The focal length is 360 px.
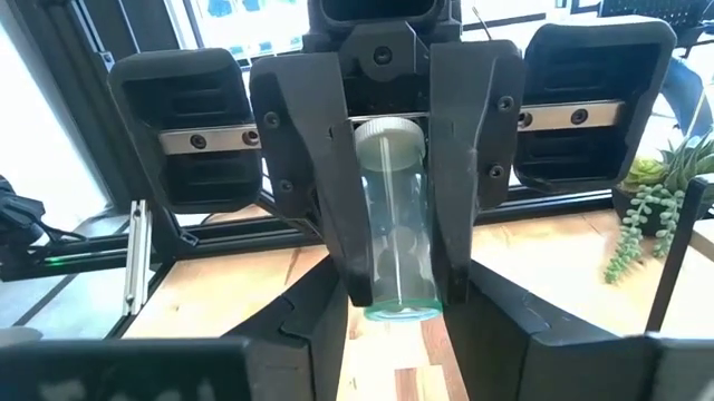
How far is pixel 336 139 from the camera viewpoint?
101mm

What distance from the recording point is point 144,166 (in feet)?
0.439

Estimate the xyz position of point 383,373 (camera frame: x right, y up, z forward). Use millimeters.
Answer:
(18, -160, 334)

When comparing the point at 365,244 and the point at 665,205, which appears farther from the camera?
the point at 665,205

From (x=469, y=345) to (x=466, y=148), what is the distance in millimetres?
49

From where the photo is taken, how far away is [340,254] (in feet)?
0.297

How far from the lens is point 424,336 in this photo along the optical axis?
1.193ft

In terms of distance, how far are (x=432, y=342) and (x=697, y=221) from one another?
0.760ft

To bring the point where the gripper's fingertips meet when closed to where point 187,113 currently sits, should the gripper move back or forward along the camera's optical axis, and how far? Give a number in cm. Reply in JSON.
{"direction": "forward", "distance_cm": 2.0}

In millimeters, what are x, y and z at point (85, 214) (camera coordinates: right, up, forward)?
(-2049, -96, 2628)

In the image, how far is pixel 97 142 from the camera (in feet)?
1.487

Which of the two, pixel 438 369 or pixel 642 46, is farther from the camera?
pixel 438 369

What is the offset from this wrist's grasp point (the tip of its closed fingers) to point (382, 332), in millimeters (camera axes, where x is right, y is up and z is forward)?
(8, -118, 266)

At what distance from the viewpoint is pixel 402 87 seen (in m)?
0.123

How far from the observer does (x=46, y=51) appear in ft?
1.353

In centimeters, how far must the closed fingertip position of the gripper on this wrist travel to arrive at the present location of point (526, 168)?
6.6

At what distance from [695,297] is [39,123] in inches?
125.37

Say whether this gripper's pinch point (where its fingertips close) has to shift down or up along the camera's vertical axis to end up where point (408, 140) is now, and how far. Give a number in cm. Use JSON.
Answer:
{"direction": "up", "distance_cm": 3.6}

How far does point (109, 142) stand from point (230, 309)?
10.29 inches

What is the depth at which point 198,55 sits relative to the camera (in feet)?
0.389

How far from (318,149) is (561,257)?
0.428m

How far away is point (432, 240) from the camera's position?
9.2 centimetres

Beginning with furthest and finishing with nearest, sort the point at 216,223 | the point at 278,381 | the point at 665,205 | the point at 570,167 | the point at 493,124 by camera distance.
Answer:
the point at 216,223, the point at 665,205, the point at 570,167, the point at 493,124, the point at 278,381

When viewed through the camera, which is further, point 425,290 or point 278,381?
point 425,290

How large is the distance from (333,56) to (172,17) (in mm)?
3100

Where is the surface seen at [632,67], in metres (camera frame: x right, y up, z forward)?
(0.092, 0.046, 0.123)

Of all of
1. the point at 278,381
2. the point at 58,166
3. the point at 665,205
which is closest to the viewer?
the point at 278,381
